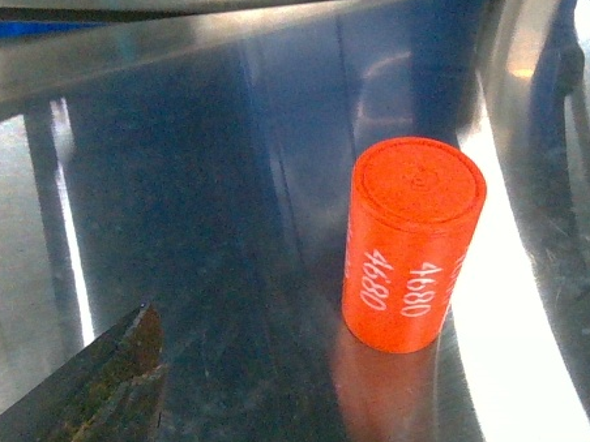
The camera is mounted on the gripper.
camera distance: pixel column 533, row 420 less than the capacitor at column 413, row 245?

No.

How far off is pixel column 422, row 287 from whoever took this picture? In cm, please.

20.0

Of pixel column 437, row 270 and pixel column 556, row 237, which is a longer way from the camera?

pixel column 556, row 237

Which is farther from the spot the photo was taken from, pixel column 530, row 277 or pixel column 184, row 394?

pixel column 530, row 277

Is pixel column 364, row 253 less than 30 cm from the camera?

Yes.

